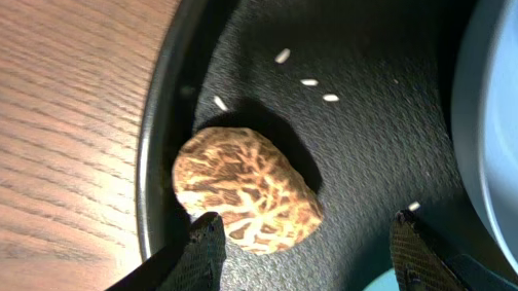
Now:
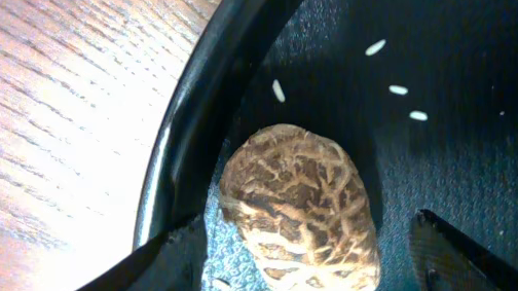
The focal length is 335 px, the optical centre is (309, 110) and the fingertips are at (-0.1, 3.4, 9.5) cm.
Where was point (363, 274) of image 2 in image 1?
[299, 209]
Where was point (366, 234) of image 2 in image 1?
[288, 180]
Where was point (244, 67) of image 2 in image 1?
[189, 91]
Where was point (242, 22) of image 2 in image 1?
[177, 60]
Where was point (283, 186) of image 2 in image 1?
[214, 170]
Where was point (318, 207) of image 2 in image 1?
[245, 174]
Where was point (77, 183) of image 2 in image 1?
[91, 206]
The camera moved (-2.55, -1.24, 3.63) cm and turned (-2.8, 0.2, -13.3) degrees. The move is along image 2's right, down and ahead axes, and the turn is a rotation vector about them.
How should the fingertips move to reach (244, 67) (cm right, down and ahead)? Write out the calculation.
In image 1: (189, 91)
Lens distortion: small
Corrected for the turn = (189, 91) rotated by (2.8, -0.2, 13.3) degrees = (197, 47)
Parallax in x = 197 − 244 = -47 px
Pixels from centre = 197 − 309 = -112 px
Depth = (focal length × move right − pixels from centre × move ahead) ÷ parallax = (335 × (-2.55) − (-112) × 3.63) ÷ (-47) = (-854.25 − (-406.56)) ÷ (-47) = -447.69 ÷ (-47) = 9.5 cm
Right of the camera = (x − centre x) × depth ÷ focal length = (244 − 309) × 9.5 ÷ 335 = -1.8 cm
Down from the camera = (y − centre y) × depth ÷ focal length = (67 − 110) × 9.5 ÷ 335 = -1.2 cm
Offset = (right, down, depth) − fingertips = (-1.8, -1.2, 9.5) − (-0.1, 3.4, 9.5) = (-1.7, -4.6, 0.0) cm
Between the fingers? no
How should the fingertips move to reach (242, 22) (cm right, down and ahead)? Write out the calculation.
In image 1: (177, 60)
Lens distortion: small
Corrected for the turn = (177, 60) rotated by (2.8, -0.2, 13.3) degrees = (191, 14)
Parallax in x = 191 − 242 = -51 px
Pixels from centre = 191 − 309 = -118 px
Depth = (focal length × move right − pixels from centre × move ahead) ÷ parallax = (335 × (-2.55) − (-118) × 3.63) ÷ (-51) = (-854.25 − (-428.34)) ÷ (-51) = -425.91 ÷ (-51) = 8.4 cm
Right of the camera = (x − centre x) × depth ÷ focal length = (242 − 309) × 8.4 ÷ 335 = -1.7 cm
Down from the camera = (y − centre y) × depth ÷ focal length = (22 − 110) × 8.4 ÷ 335 = -2.2 cm
Offset = (right, down, depth) − fingertips = (-1.7, -2.2, 8.4) − (-0.1, 3.4, 9.5) = (-1.6, -5.6, -1.1) cm
Between the fingers? no
